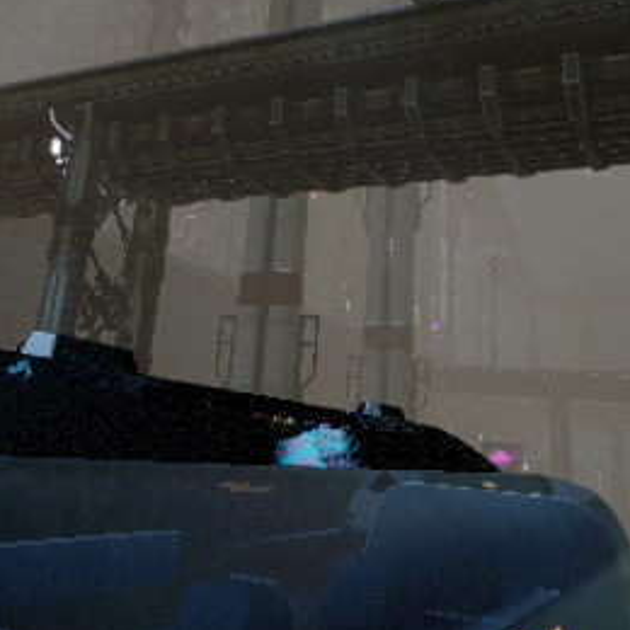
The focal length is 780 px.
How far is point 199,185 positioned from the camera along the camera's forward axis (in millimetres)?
16466

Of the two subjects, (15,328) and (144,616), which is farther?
(15,328)

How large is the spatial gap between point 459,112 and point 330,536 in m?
9.38

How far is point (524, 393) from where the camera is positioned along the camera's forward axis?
6680 centimetres

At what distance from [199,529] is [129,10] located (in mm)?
71371

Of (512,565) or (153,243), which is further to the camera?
(153,243)

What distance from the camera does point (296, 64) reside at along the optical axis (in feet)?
48.5

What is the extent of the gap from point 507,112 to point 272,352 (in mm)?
14176

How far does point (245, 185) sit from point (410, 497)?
1022 cm

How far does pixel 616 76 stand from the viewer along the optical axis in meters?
11.6

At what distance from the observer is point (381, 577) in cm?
623

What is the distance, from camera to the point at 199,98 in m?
15.1

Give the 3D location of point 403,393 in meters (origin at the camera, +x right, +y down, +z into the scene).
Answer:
(3.65, 2.90, 34.28)

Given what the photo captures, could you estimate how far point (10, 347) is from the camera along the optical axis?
104 ft

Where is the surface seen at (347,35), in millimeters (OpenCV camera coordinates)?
(599, -5148, 13468)

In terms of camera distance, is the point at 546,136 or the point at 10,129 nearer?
the point at 546,136

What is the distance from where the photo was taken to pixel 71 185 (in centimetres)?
1698

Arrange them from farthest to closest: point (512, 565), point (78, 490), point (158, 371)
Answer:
1. point (158, 371)
2. point (78, 490)
3. point (512, 565)

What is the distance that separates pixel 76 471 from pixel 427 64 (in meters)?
8.43

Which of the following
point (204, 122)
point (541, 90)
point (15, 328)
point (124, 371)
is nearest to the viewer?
point (124, 371)

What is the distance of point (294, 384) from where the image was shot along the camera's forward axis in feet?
82.3

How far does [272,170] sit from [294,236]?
10089 mm

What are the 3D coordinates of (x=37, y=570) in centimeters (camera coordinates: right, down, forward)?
(-134, 116, 404)
